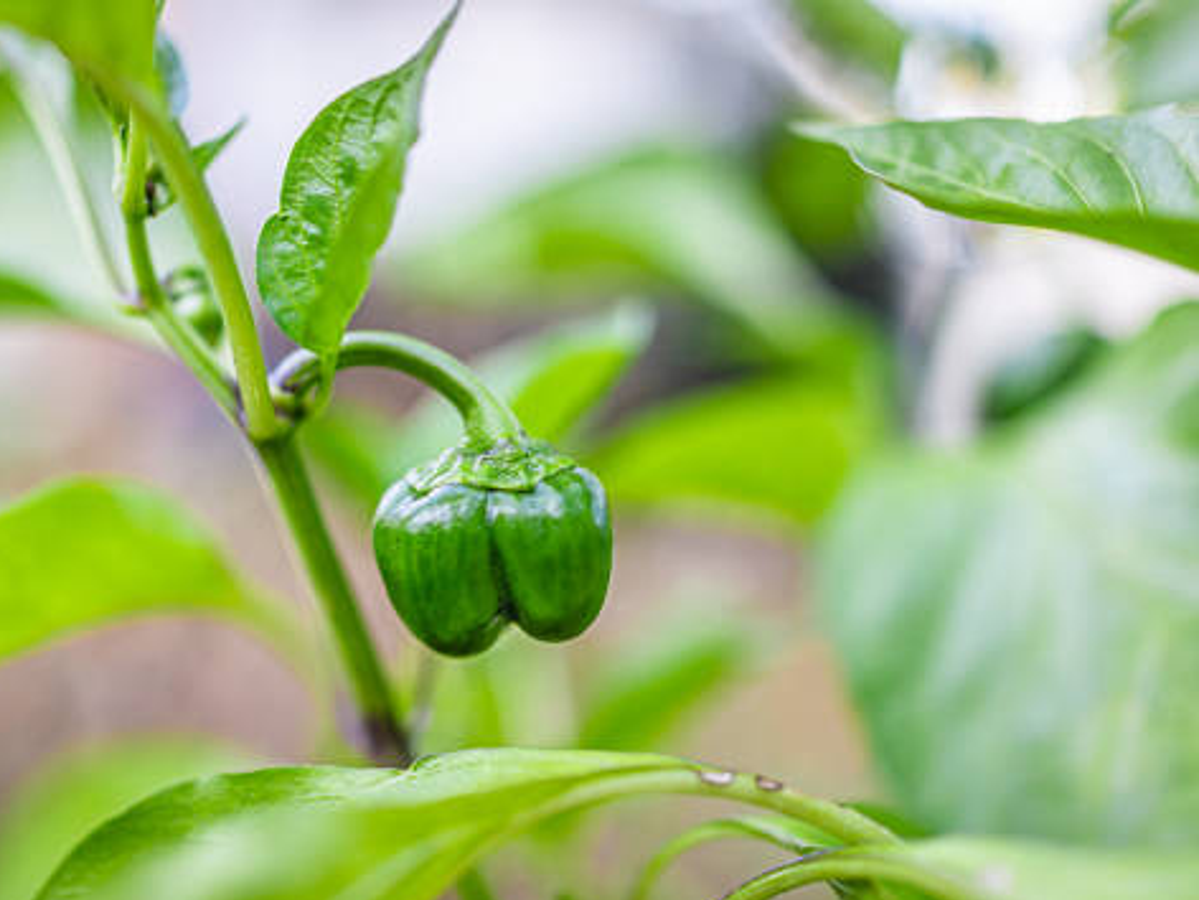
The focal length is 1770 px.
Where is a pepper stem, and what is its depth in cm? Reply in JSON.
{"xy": [422, 369], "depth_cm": 22.6}
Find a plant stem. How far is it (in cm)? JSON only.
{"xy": [285, 458], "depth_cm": 23.1}
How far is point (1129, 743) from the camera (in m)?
0.26
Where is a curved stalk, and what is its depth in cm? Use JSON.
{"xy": [214, 265], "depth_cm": 21.5}
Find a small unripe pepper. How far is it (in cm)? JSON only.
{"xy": [494, 545], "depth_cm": 22.5}
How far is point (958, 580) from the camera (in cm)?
31.4
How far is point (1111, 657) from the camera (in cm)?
27.4
